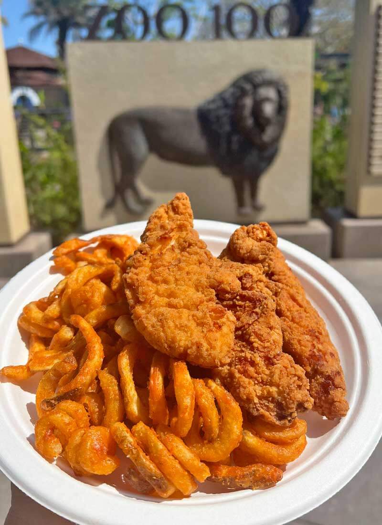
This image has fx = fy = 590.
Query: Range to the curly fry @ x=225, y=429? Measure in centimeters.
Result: 32.3 cm
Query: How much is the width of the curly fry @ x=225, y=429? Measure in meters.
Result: 0.038 m
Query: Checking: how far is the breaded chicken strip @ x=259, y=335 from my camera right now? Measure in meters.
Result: 0.342 m
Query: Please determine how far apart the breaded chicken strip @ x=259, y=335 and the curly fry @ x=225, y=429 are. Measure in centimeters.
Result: 5.7 cm
